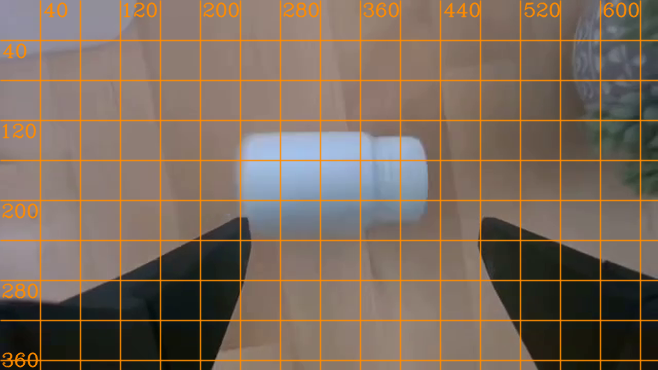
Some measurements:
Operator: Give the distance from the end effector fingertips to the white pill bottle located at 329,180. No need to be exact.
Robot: 2 cm
